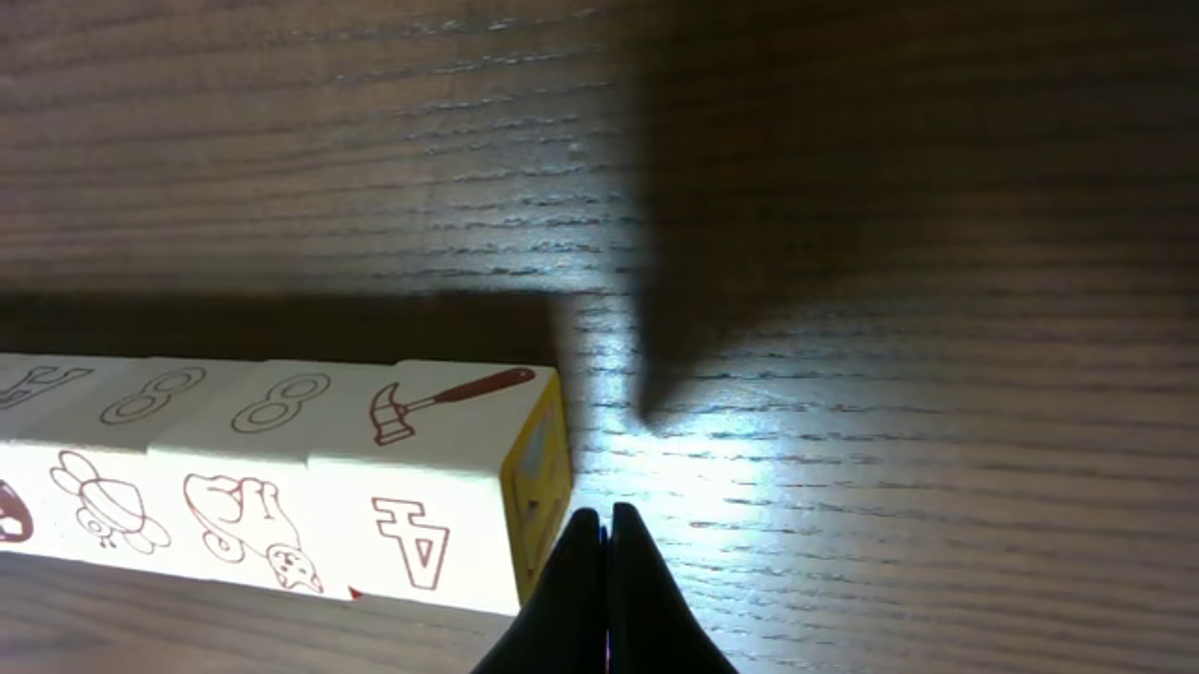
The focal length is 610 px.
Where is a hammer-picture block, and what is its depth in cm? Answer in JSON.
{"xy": [330, 480], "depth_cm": 8.6}
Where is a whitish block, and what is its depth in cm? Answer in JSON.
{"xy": [118, 515], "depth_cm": 9.9}
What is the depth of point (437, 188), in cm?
9.7
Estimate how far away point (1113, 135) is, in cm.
7.5
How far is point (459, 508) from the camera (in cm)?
8.4
